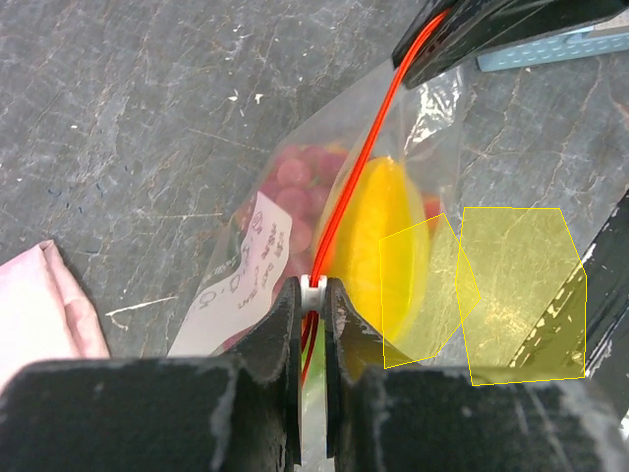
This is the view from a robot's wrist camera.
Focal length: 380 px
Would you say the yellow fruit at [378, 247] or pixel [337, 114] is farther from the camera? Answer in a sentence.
Given the yellow fruit at [378, 247] and pixel [337, 114], the farther one from the lens is pixel [337, 114].
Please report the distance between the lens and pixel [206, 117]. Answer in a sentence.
From the viewpoint of this photo, pixel [206, 117] is 0.38 metres away.
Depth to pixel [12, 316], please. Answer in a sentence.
As far as I can tell, pixel [12, 316] is 0.33 metres from the camera.
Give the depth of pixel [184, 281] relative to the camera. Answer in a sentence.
In this image, the depth of pixel [184, 281] is roughly 0.36 metres.
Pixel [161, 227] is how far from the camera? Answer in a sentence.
Pixel [161, 227] is at a depth of 0.37 metres.
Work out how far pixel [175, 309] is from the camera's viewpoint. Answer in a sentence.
The depth of pixel [175, 309] is 0.36 metres.
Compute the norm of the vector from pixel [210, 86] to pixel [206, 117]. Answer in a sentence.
The actual distance between pixel [210, 86] and pixel [206, 117] is close to 0.03 metres.
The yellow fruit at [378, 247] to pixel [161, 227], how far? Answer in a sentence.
Measured in 3D, the distance from the yellow fruit at [378, 247] to pixel [161, 227] is 0.26 metres.
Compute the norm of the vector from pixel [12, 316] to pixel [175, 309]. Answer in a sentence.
As the crow flies, pixel [12, 316] to pixel [175, 309] is 0.13 metres.
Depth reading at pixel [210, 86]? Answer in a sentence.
The estimated depth of pixel [210, 86] from the camera is 0.38 metres.
